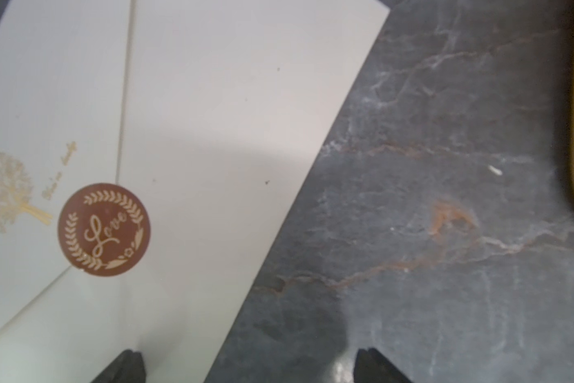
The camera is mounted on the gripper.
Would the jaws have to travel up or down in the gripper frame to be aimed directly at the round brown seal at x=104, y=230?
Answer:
up
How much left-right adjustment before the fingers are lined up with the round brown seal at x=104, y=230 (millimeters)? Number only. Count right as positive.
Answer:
-48
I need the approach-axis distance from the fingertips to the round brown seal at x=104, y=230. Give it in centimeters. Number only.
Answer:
1.7
